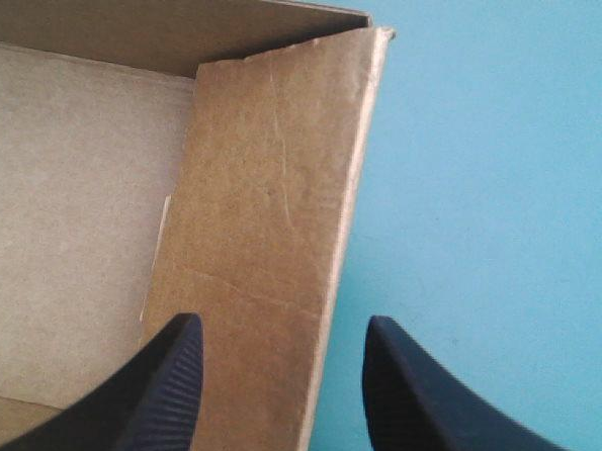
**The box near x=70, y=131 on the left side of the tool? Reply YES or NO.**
YES.

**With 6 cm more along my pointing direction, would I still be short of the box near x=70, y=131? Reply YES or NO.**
YES.

